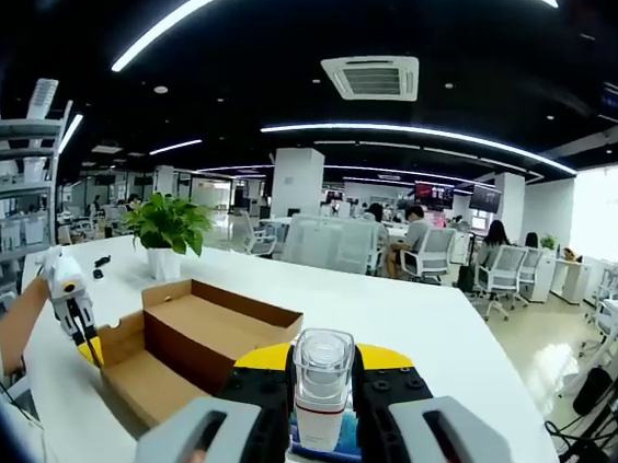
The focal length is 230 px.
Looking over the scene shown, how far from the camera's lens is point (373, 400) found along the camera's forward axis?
0.062 m

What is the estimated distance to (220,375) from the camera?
28.9 cm

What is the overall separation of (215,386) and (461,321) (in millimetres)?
708

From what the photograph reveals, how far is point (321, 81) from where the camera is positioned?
245.0 cm

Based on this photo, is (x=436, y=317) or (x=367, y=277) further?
(x=367, y=277)

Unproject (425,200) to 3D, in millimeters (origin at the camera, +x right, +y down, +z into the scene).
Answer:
(1706, -466, 3070)

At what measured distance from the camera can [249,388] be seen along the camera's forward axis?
0.214 feet

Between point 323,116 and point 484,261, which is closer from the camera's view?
point 484,261

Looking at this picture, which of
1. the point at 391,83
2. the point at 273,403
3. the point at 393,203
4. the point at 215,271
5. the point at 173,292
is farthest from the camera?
the point at 393,203

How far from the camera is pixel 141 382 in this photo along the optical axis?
25.8 cm

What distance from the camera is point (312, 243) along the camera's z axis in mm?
1208

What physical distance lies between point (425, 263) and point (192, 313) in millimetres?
2446

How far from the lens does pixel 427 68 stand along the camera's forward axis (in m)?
1.758

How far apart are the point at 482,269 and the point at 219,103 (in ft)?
14.154

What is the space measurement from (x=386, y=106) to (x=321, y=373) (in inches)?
139.73

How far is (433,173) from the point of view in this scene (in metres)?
4.975

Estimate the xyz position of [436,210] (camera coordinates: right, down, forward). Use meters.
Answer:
(1.858, -0.322, 3.003)

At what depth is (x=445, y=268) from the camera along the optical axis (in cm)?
236.7

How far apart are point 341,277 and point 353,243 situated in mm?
214

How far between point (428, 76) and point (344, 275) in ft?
7.982

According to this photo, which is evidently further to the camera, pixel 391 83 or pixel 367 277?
pixel 391 83

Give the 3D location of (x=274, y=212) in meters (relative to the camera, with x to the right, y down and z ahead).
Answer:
(-0.794, -0.432, 5.290)

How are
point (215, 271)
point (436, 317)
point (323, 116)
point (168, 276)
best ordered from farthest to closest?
point (323, 116) > point (215, 271) > point (168, 276) > point (436, 317)
